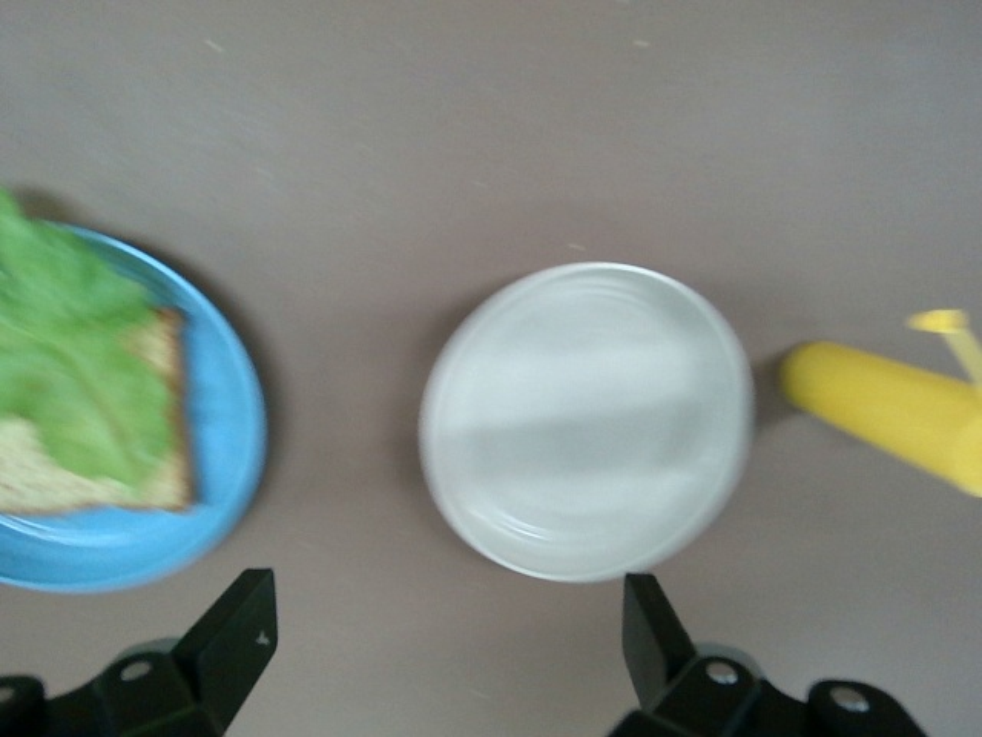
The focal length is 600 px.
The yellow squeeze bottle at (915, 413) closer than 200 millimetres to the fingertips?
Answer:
no
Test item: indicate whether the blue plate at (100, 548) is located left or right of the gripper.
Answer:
left
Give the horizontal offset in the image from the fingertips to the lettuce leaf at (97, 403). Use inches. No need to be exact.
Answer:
left by 7
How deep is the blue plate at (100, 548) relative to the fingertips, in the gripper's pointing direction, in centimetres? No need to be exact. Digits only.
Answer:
16
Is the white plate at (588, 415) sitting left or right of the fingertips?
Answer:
right
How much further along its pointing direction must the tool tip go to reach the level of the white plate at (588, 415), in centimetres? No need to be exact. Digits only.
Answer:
20
